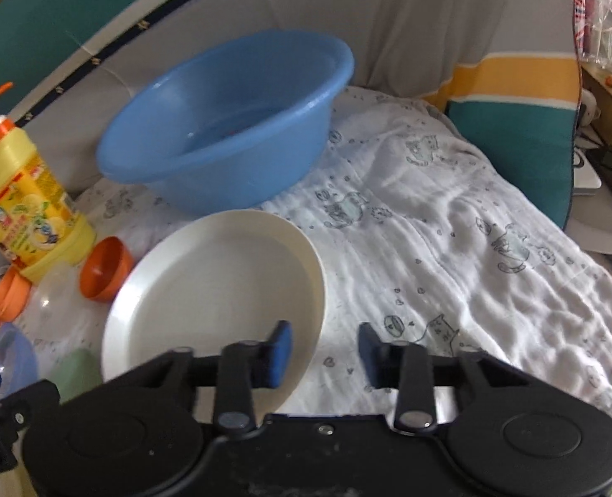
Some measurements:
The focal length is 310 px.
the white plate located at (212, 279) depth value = 24.2cm
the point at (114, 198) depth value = 36.0cm
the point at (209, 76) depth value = 35.5cm
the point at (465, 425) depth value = 4.8cm
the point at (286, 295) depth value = 20.7cm
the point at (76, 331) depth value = 25.0cm
